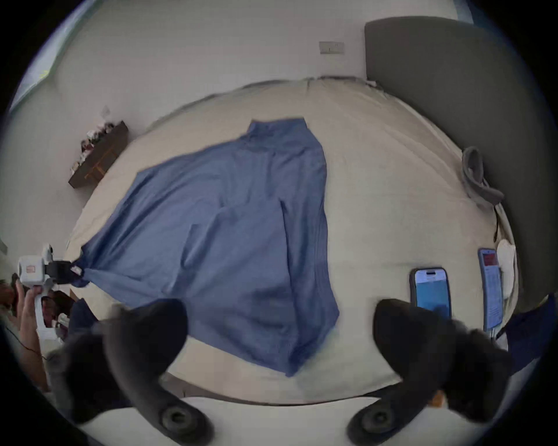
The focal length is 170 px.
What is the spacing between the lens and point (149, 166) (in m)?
0.499

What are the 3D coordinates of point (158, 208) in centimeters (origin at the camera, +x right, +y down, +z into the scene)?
(-30.2, -3.8, 34.2)

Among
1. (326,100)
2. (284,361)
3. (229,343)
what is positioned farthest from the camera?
(326,100)

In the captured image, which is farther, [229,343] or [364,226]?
[364,226]

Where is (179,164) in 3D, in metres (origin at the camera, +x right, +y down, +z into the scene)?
(-0.313, -0.186, 0.437)

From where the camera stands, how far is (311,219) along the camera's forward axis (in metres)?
0.252

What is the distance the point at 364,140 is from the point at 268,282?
390mm

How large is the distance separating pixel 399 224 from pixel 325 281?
153 mm

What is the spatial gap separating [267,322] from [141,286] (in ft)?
0.837

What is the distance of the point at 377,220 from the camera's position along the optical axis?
0.760 feet

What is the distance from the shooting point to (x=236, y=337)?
17.7 cm

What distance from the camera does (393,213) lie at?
0.760 feet

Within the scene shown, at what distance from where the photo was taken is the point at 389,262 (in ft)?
0.641

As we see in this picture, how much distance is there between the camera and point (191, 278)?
8.98 inches

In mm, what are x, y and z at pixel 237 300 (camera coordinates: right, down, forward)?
(-55, 105, 204)

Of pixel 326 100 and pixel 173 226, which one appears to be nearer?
pixel 173 226

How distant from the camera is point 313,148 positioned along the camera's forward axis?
351 millimetres

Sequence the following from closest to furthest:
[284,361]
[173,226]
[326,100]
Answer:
[284,361] < [173,226] < [326,100]

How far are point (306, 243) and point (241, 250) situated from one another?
0.320 feet

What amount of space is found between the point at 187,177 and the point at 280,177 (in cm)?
25.5

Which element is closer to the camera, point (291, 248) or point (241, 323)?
point (241, 323)

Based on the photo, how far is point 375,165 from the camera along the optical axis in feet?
0.968

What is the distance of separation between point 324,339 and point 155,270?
0.987 ft
